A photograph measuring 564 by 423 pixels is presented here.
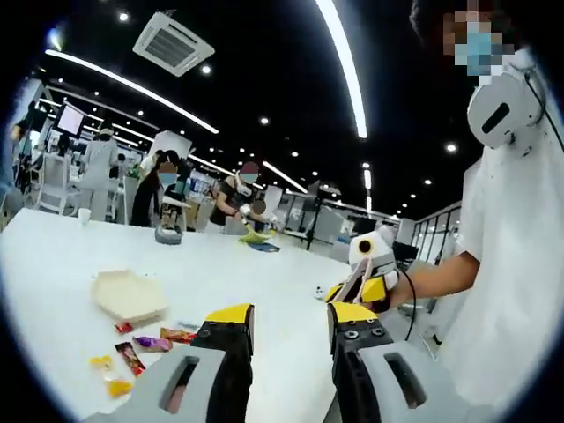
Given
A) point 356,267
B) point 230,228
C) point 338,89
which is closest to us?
point 356,267

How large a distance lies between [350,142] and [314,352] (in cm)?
375.8

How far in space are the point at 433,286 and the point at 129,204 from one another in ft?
5.153

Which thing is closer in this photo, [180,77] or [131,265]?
[131,265]

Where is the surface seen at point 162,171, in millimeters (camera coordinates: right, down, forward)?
(-939, -341, 1150)

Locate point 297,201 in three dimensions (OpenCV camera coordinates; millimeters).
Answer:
(300, -464, 5630)

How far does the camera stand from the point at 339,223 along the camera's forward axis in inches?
214.94

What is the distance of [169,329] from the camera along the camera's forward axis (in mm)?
290

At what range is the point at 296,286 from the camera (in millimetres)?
824

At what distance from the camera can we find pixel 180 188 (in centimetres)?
345.7

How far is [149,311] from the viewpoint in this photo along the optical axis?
279mm

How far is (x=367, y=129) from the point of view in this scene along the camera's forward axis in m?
2.428

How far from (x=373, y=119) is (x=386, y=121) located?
22.0cm

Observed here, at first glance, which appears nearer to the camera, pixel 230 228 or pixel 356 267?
pixel 356 267

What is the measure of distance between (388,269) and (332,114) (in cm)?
316.1

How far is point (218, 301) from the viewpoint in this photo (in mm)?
495

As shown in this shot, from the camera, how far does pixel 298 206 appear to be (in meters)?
5.610

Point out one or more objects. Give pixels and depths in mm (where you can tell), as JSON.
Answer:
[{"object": "hexagonal container", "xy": [129, 296]}, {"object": "snacks", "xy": [143, 343]}, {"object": "white table", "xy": [264, 282], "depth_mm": 774}]
